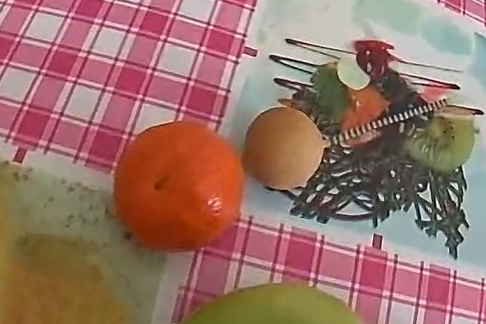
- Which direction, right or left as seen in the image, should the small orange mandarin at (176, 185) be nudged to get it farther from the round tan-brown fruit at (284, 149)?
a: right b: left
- b: left
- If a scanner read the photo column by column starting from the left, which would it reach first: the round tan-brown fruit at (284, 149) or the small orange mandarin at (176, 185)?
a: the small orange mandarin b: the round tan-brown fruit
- a: the small orange mandarin
